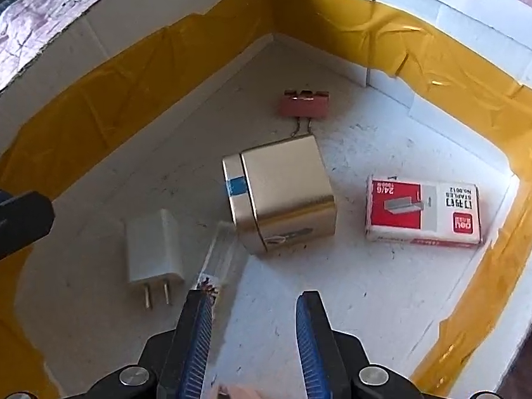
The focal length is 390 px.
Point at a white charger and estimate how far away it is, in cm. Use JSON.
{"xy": [153, 254], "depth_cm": 21.7}
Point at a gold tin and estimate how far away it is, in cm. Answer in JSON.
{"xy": [284, 196], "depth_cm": 19.1}
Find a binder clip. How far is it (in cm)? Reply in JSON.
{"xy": [302, 104], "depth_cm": 25.6}
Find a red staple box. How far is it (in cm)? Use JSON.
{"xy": [423, 212], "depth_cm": 20.7}
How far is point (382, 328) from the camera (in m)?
0.198
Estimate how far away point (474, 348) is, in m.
0.113
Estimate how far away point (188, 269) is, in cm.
23.1
